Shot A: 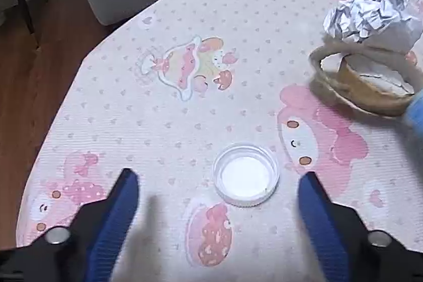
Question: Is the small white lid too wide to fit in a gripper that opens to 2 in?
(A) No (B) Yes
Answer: A

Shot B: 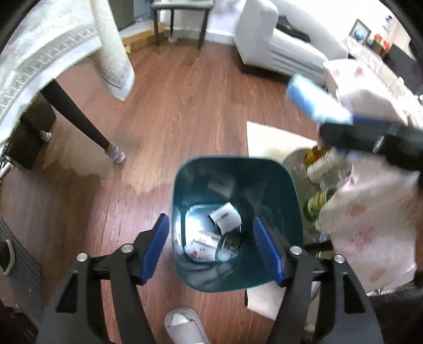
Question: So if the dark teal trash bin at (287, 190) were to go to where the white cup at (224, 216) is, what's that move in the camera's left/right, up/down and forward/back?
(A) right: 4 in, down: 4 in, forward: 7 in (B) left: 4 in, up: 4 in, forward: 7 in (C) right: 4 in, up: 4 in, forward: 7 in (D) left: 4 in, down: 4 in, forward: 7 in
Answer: D

